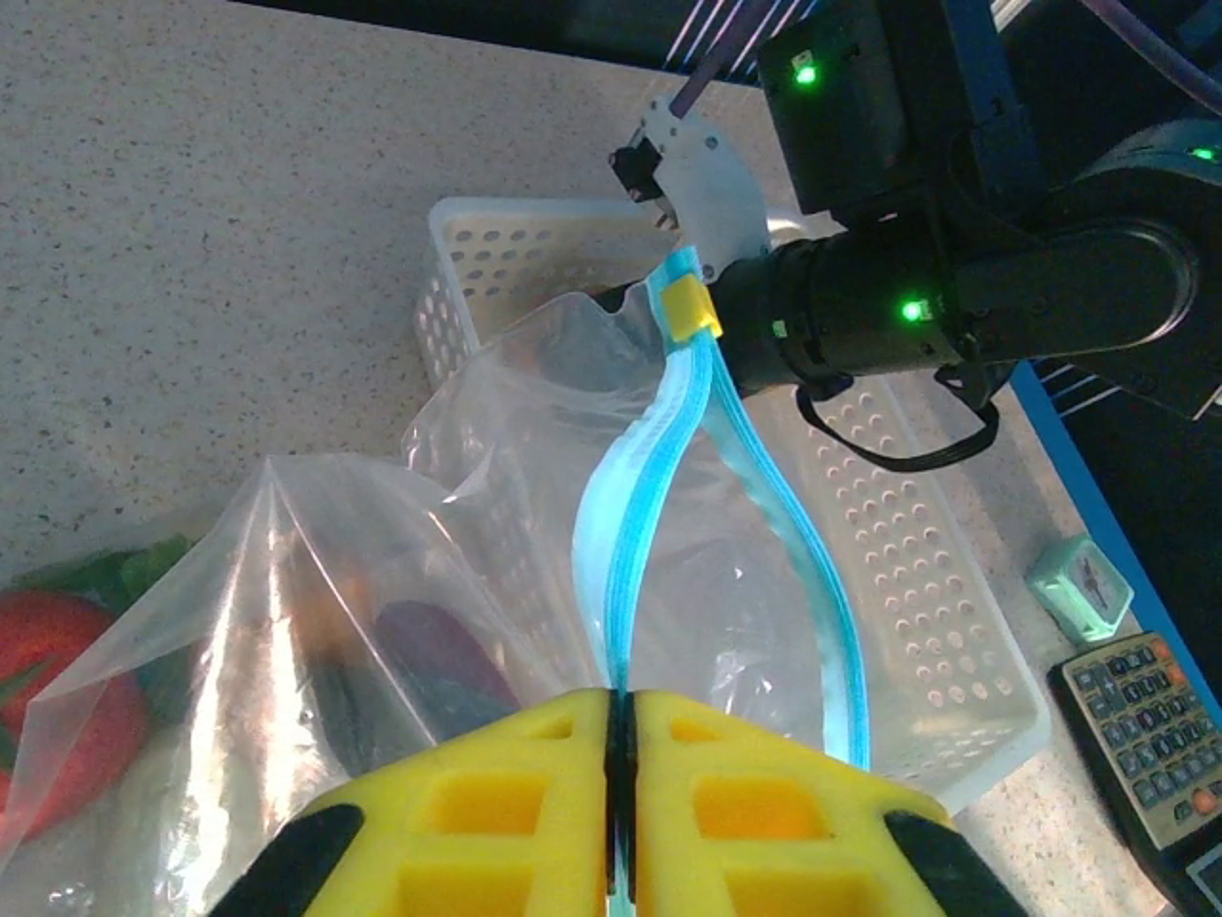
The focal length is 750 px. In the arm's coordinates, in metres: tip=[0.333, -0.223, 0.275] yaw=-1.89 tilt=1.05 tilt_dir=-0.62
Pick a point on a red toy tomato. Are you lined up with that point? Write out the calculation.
Red toy tomato: pixel (48, 629)
Spot straight below the gripper: (323, 820)
Error right in the image: about -0.108 m
Error up in the image: about 0.057 m
Image right, in the arm's axes = (cos(yaw), sin(yaw)) = (cos(-1.89), sin(-1.89)) = (-0.314, -0.949)
Image up, in the arm's axes = (-sin(yaw), cos(yaw)) = (0.949, -0.314)
Move = error right * image right + error up * image up = -0.108 * (-0.314, -0.949) + 0.057 * (0.949, -0.314) = (0.088, 0.085) m
Goal = tip + move = (0.333, -0.223) + (0.088, 0.085) = (0.421, -0.138) m
Length of the move = sqrt(0.088^2 + 0.085^2) = 0.122 m
Lined up (within 0.02 m)? 0.122 >= 0.02, so no
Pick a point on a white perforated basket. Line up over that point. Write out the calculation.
White perforated basket: pixel (957, 702)
Spot straight below the gripper: (323, 820)
Error right in the image: about 0.322 m
Error up in the image: about 0.068 m
Image right, in the arm's axes = (cos(yaw), sin(yaw)) = (cos(-1.89), sin(-1.89)) = (-0.314, -0.949)
Image up, in the arm's axes = (-sin(yaw), cos(yaw)) = (0.949, -0.314)
Move = error right * image right + error up * image up = 0.322 * (-0.314, -0.949) + 0.068 * (0.949, -0.314) = (-0.037, -0.327) m
Goal = tip + move = (0.333, -0.223) + (-0.037, -0.327) = (0.296, -0.550) m
Length of the move = sqrt((-0.037)^2 + (-0.327)^2) = 0.329 m
Already lined up (within 0.02 m)? 0.329 >= 0.02, so no
